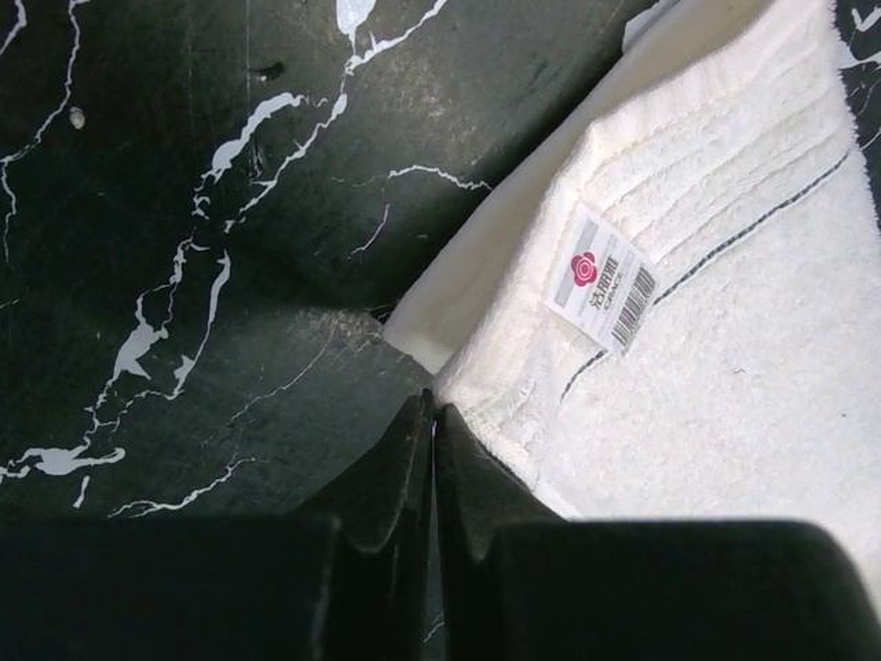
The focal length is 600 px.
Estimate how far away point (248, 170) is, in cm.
13.3
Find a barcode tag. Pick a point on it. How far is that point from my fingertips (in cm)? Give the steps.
Where the fingertips would meet: pixel (432, 411), depth ≈ 14.9 cm
Barcode tag: pixel (603, 285), depth ≈ 17.6 cm
Forward = object depth - fingertip depth = 17.6 - 14.9 = 2.7 cm
Right of the fingertips ≈ 5.0 cm
Down from the fingertips ≈ -3.4 cm
Total distance = √(forward² + right² + down²) = √(2.7² + 5.0² + (-3.4)²) = 6.6 cm
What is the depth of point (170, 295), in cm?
14.1
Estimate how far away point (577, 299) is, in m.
0.173
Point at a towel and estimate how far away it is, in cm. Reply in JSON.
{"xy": [701, 398], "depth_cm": 23.6}
